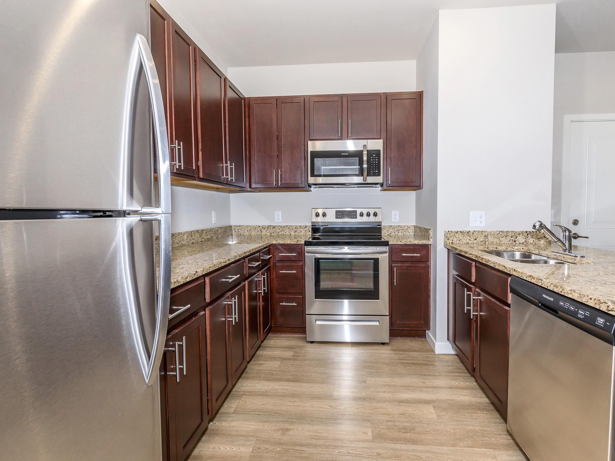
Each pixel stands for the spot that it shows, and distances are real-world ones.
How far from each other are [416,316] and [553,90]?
7.68ft

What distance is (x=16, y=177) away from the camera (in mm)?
539

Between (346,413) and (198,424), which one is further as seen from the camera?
(346,413)

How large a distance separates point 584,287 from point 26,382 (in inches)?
63.7

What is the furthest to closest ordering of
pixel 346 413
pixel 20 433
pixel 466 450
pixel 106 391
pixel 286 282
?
pixel 286 282 > pixel 346 413 > pixel 466 450 > pixel 106 391 > pixel 20 433

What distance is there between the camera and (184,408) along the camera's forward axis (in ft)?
4.87

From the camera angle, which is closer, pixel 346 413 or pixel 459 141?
pixel 346 413

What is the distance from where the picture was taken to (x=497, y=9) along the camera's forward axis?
258 cm

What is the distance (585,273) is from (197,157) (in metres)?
2.18

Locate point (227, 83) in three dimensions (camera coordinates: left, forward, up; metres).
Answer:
(0.66, 2.76, 1.23)

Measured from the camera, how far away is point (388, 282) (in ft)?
9.84

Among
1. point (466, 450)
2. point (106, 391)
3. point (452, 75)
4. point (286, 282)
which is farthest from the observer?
point (286, 282)

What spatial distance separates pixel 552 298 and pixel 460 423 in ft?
3.30

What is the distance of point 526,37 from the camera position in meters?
2.58

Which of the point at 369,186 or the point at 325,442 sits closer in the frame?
the point at 325,442

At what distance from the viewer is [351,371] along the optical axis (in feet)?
8.05

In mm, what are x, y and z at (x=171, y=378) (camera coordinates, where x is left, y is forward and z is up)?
(561, 1366, -611)

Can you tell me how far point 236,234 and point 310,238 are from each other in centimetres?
92

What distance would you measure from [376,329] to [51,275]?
2.73m

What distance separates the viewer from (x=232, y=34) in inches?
116

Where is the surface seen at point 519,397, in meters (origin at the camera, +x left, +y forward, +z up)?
(-1.01, 1.55, -0.80)

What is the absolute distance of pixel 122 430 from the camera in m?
0.78

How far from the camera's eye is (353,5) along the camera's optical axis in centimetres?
251
